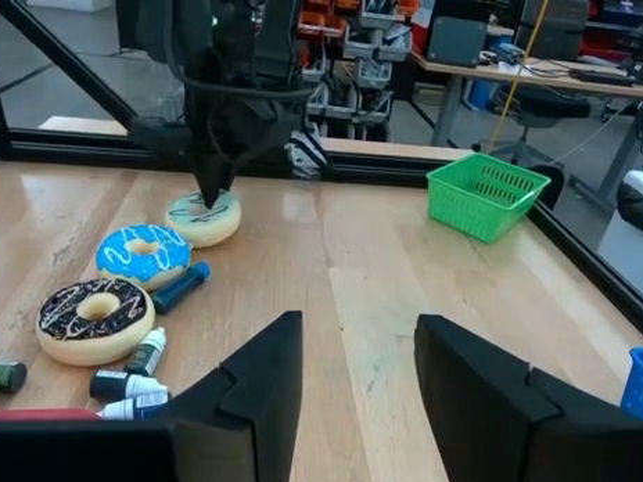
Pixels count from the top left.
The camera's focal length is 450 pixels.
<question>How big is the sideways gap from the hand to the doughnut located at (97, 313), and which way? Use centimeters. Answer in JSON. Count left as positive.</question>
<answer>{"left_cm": 17.4}</answer>
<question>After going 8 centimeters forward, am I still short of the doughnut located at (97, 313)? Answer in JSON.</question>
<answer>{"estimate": true}</answer>
